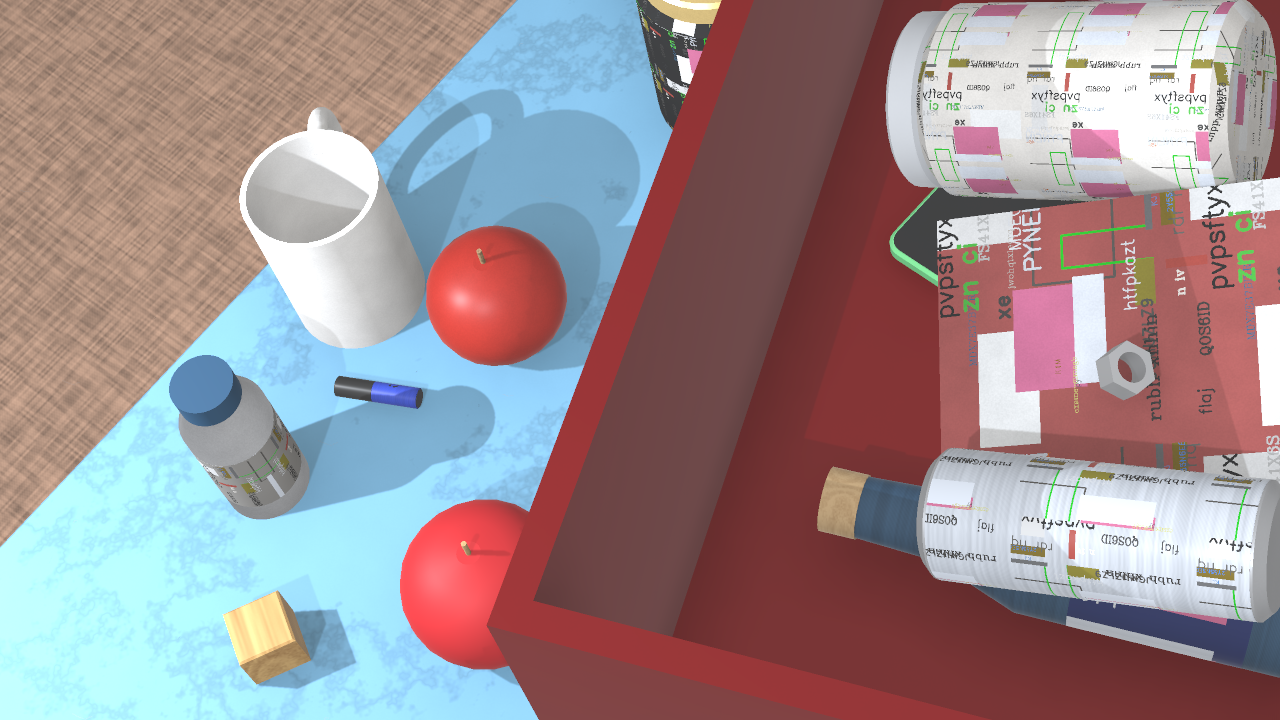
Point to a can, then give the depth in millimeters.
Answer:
(1103, 532), 753 millimeters

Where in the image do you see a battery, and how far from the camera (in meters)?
[378, 392], 1.009 meters

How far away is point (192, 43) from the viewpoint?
2216 mm

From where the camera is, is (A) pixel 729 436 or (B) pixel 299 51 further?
(B) pixel 299 51

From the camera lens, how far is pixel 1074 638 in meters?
0.906

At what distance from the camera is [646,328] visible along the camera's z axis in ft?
2.557

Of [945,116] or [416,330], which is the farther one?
[416,330]

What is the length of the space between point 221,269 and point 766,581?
1242 mm

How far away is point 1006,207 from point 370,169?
315mm

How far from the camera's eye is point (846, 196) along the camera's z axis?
1.035m

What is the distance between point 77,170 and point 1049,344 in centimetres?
153.5

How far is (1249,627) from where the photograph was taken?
0.845m

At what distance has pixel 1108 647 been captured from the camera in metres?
0.901

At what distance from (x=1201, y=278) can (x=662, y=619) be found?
0.278 m

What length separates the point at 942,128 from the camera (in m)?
0.872

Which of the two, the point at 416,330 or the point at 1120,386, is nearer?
the point at 1120,386

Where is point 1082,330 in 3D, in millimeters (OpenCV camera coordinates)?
(182, -12, 833)

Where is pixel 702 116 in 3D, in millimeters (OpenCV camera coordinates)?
(25, -97, 805)

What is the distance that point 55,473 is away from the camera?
197.6 centimetres
